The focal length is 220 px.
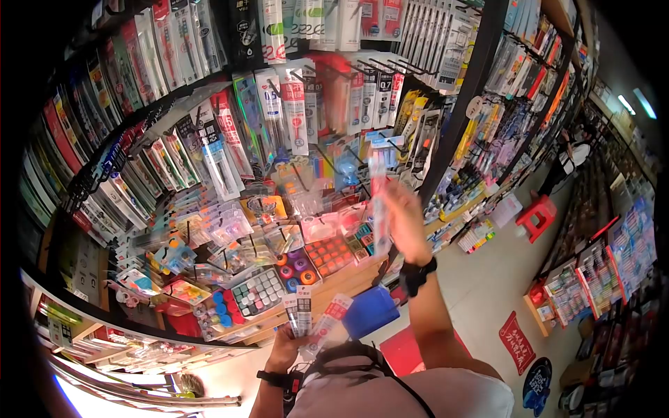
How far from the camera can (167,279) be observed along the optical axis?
40.4 centimetres

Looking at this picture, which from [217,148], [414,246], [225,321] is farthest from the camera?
[225,321]

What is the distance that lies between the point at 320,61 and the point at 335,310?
54.1 cm

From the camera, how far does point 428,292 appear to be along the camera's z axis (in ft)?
1.234

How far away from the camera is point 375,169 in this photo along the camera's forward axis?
0.355 meters

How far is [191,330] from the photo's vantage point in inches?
23.20

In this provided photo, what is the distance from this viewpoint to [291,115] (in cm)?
35.0

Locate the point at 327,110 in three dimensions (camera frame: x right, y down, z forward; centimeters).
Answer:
(-3.8, -23.6, 41.7)

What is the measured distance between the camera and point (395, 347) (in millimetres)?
1377

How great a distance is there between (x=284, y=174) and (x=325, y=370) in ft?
1.630

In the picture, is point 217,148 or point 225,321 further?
point 225,321

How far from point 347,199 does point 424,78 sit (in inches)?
14.48

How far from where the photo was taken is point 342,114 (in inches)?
15.81

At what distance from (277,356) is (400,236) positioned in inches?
15.26

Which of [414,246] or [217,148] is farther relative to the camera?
[414,246]

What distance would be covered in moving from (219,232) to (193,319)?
0.556 metres

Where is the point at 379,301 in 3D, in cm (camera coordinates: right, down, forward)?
(20.6, 48.9, 123.9)

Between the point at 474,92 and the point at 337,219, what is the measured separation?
44.6 centimetres

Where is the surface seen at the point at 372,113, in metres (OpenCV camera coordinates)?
(0.063, -0.252, 0.457)

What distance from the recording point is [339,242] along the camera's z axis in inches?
33.05

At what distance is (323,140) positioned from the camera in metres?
0.499

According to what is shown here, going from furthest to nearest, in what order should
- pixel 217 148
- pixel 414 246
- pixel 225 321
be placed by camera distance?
pixel 225 321 > pixel 414 246 > pixel 217 148
